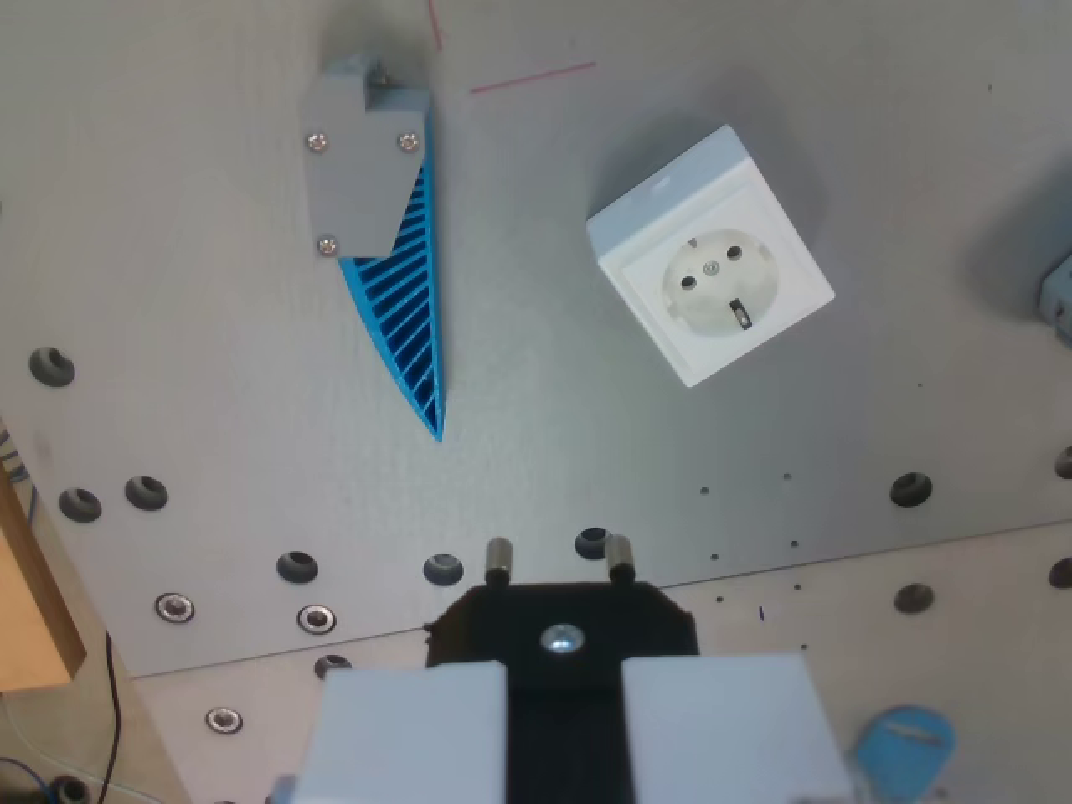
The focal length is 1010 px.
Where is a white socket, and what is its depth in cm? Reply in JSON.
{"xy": [697, 247], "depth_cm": 35.2}
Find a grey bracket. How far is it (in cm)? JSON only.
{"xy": [362, 124], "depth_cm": 33.0}
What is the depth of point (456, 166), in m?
0.374
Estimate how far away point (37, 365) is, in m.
0.411
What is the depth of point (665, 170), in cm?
37.3
